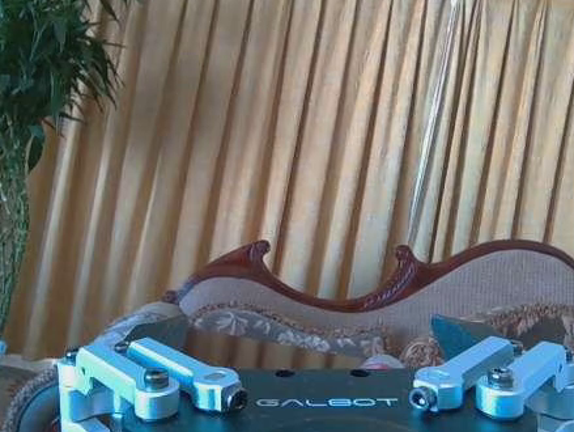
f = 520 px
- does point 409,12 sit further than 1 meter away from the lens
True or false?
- True.
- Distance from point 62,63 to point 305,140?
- 1.18 meters.
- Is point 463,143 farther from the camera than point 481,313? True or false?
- True.
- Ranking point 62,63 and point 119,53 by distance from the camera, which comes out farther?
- Point 119,53.
